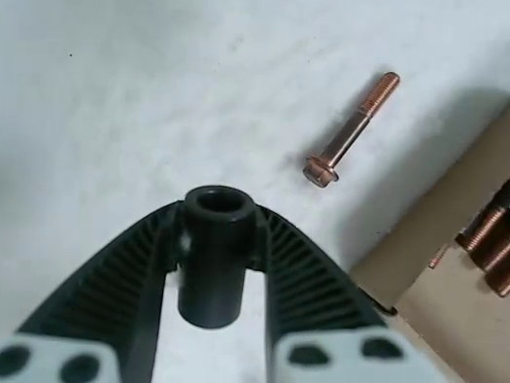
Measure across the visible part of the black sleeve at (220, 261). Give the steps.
Actual size ≈ 4.3 cm
Edges: (216, 328), (225, 187)
Apparent size = sqrt((225 - 216)^2 + (328 - 187)^2) = 141 px
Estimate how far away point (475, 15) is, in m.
0.25
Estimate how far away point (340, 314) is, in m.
0.09
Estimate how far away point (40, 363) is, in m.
0.07
